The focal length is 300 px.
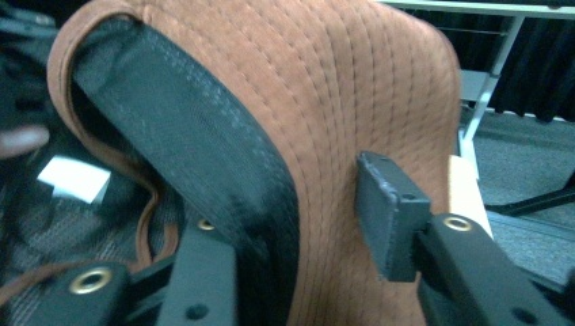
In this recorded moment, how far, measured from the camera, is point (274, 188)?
73 millimetres

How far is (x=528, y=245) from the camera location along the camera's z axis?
107.7 cm

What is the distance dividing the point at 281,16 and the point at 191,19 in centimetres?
2.4

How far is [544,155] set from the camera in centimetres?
154.3

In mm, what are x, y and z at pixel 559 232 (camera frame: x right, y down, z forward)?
(1034, 267, 1112)

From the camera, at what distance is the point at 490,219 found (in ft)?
3.85

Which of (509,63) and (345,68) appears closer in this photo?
(345,68)

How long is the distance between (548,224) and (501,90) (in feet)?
3.44

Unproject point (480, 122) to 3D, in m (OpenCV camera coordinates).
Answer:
(1.206, -0.247, 1.822)

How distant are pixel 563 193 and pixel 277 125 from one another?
55.21 inches

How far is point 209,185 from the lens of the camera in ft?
0.23

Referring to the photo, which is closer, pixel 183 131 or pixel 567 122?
pixel 183 131

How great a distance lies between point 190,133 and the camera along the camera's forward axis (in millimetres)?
73

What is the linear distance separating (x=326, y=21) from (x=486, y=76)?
5.639 feet

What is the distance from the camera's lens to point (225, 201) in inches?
2.80

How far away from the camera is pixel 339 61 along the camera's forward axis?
8.6cm
